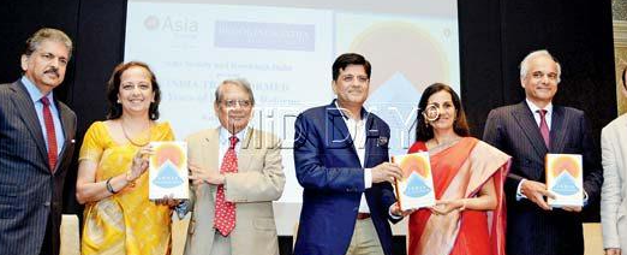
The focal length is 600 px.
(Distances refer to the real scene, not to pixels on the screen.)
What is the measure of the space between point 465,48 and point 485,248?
2.07 m

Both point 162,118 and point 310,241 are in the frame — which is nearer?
point 310,241

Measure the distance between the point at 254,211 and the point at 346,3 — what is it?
2137 millimetres

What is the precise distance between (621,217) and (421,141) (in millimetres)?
935

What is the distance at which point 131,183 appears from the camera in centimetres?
233

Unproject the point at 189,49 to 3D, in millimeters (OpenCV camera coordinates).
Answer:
(-817, -510, 3965)

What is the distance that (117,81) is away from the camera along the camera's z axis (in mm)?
2508

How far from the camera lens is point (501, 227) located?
8.31 ft

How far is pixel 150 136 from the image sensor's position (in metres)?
2.44

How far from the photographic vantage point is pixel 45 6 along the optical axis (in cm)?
402

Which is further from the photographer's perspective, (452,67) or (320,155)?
(452,67)

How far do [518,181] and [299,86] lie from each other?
179 cm

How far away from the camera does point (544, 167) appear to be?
2.65 meters

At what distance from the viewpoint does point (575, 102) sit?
4.32 m

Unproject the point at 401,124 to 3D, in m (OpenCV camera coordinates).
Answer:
(0.60, -0.02, 4.01)

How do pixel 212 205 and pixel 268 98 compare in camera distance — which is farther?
pixel 268 98

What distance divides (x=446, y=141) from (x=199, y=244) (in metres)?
1.14

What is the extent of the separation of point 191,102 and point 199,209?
5.29 feet

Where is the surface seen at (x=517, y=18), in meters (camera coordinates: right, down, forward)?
(1.48, -0.79, 4.32)

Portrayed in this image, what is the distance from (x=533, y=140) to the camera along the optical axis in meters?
2.69

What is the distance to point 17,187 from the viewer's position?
221 cm
